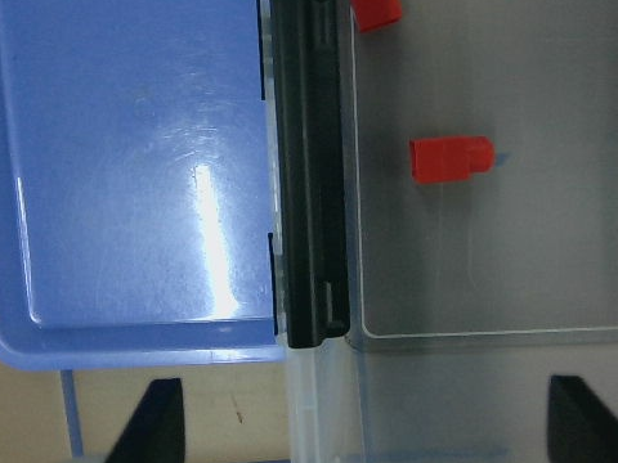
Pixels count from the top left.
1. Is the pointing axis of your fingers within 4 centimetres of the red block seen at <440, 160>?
no
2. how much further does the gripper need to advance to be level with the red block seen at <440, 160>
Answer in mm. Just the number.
267
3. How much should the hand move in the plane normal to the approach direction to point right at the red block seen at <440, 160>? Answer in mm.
right: 71, then up: 36
